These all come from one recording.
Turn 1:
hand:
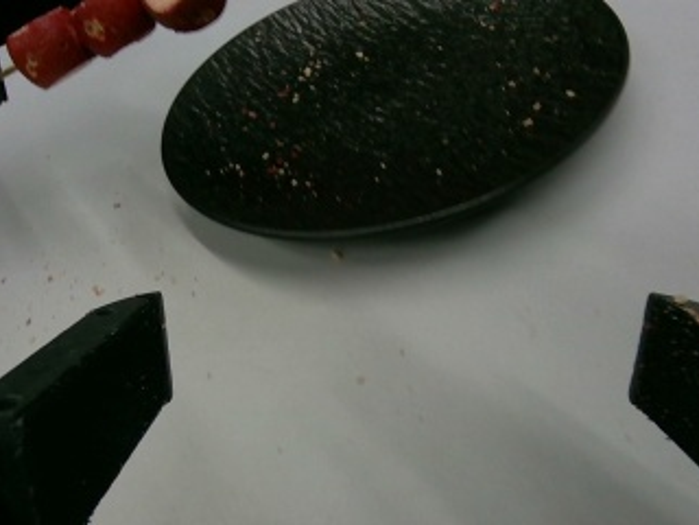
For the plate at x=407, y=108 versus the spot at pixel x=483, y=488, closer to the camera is the spot at pixel x=483, y=488.
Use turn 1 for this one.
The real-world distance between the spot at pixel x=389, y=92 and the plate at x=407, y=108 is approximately 0.6 inches.
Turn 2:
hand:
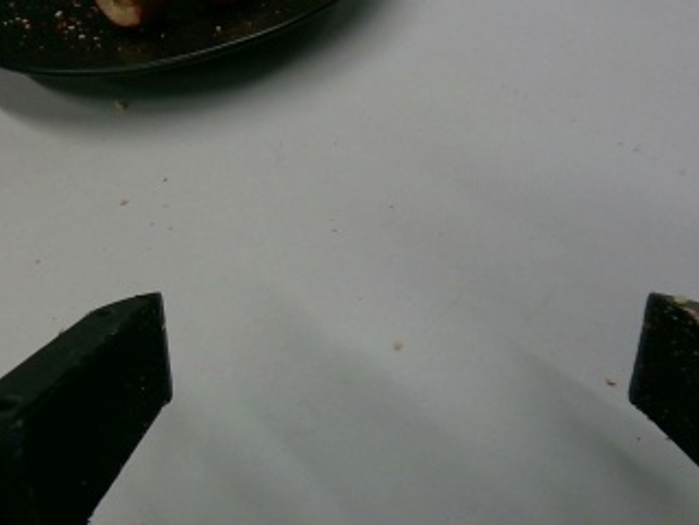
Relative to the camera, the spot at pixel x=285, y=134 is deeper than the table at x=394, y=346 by 1.8 inches.
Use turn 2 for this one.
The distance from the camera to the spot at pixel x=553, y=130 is 6.3 inches.
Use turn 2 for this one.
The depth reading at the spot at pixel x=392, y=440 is 4.4 inches.
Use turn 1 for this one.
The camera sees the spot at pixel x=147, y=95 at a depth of 11.8 inches.
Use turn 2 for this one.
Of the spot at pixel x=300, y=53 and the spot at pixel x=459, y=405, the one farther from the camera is the spot at pixel x=300, y=53.
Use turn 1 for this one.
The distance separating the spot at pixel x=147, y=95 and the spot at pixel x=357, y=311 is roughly 8.8 inches.
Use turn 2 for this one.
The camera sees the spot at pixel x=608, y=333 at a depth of 4.7 inches.
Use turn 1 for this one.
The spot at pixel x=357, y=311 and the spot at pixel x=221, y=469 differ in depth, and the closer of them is the spot at pixel x=221, y=469.
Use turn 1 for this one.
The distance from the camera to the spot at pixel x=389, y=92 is 8.7 inches.
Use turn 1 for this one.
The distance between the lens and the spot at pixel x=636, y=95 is 7.7 inches.
